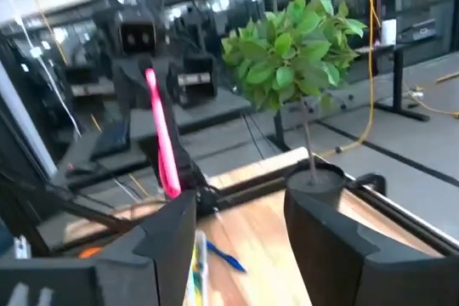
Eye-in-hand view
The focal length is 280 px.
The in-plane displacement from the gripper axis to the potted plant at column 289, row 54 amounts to 8.9 centimetres right and 4.9 centimetres up.
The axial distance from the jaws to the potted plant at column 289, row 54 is 31.8 centimetres.
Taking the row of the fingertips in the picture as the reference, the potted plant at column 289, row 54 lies above it.
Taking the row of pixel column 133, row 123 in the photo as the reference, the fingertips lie below it.
